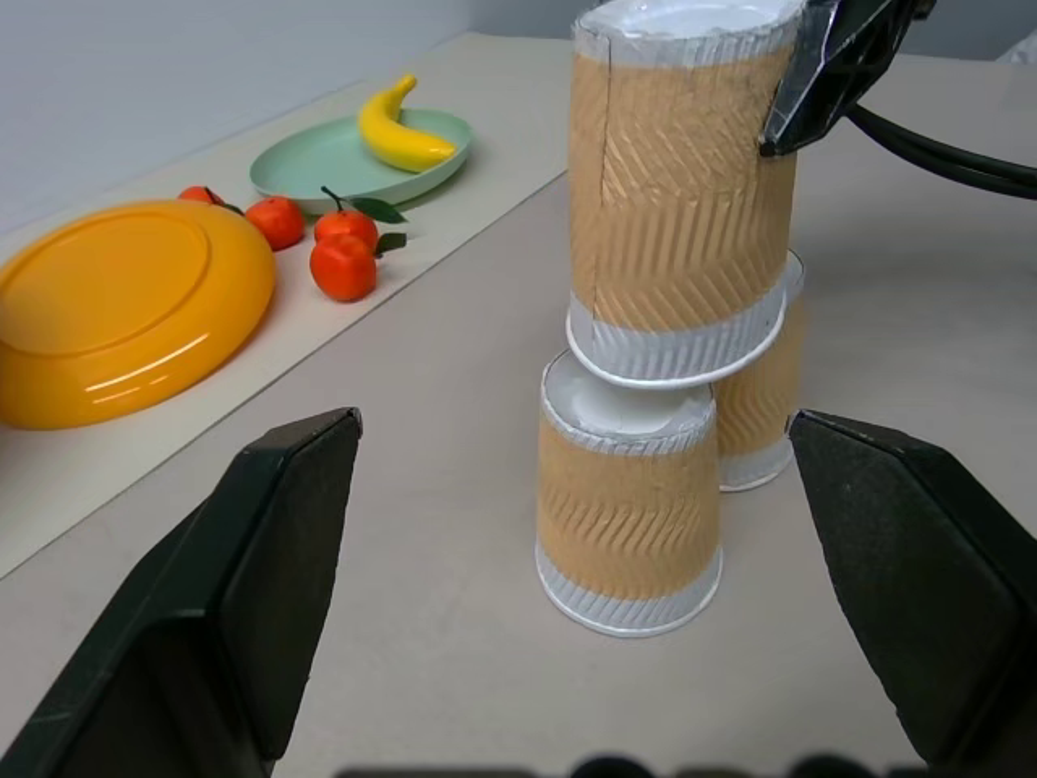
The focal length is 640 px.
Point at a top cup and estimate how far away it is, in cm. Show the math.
Position in the image: (678, 234)
Edge pixels: (571, 188), (791, 197)
Size in pixels = √((791 - 571)² + (197 - 188)²) = 220 px
True size ≈ 5.5 cm
Distance = focal length × true size / size in pixels = 640 × 5.5 / 220 = 16.0 cm
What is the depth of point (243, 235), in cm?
41.4
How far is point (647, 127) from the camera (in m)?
0.14
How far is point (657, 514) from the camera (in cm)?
19.0
